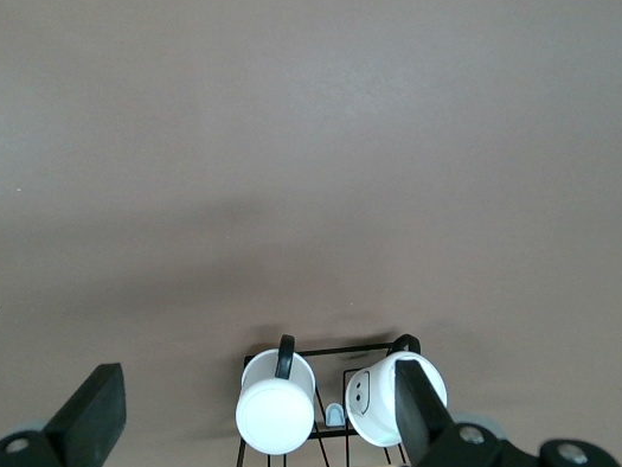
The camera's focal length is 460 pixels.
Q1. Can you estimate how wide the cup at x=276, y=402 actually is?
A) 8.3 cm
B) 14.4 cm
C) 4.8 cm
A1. A

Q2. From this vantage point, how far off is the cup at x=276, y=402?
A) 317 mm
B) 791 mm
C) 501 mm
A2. C

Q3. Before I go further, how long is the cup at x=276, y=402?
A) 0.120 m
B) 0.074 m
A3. A

